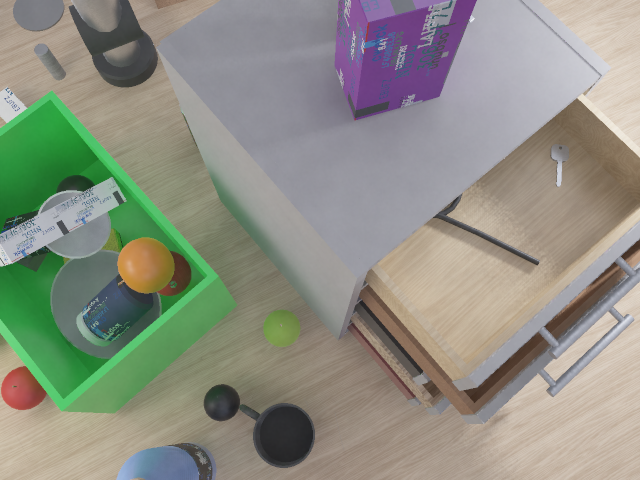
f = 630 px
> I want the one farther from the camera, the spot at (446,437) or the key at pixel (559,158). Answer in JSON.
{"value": "spot at (446,437)"}
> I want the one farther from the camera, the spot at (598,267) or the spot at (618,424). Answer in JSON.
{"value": "spot at (618,424)"}
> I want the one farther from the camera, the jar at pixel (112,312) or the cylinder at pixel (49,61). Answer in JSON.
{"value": "cylinder"}
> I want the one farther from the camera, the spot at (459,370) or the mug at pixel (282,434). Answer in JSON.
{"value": "mug at pixel (282,434)"}
